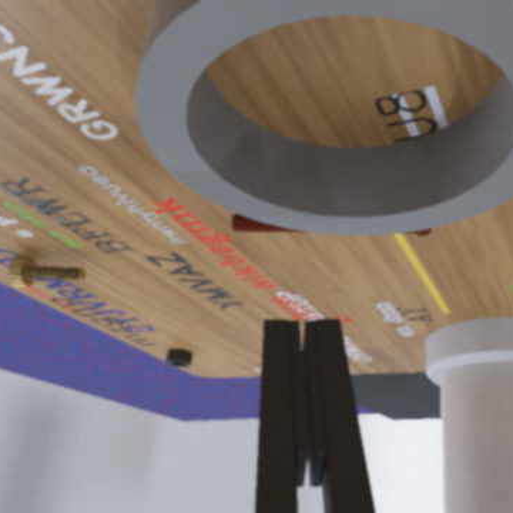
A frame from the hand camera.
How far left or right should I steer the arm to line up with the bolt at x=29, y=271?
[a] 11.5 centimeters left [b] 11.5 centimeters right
a
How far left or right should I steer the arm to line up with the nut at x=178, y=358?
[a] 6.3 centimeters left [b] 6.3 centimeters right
a
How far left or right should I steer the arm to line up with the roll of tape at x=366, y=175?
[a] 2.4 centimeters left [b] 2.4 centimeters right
b
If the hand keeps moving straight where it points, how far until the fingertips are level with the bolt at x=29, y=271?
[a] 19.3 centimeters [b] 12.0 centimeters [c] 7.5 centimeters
b
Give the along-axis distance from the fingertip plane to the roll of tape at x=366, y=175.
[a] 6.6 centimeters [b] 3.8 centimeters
a
